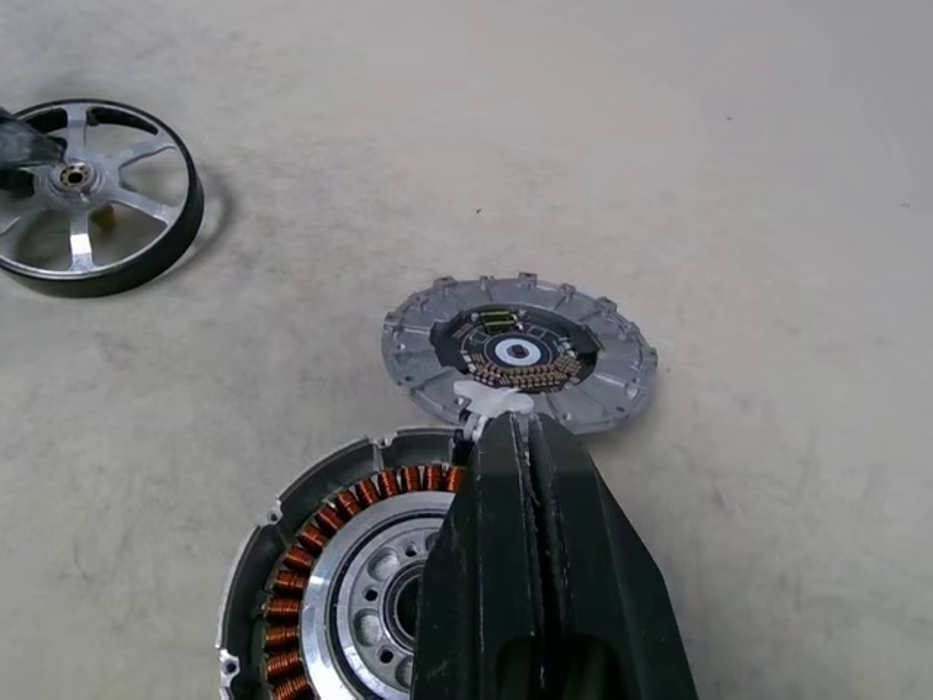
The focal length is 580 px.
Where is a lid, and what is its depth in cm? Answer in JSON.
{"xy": [556, 343], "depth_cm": 15.9}
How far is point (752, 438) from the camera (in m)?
0.16
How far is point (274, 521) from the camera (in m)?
0.11
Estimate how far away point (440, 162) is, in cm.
23.5
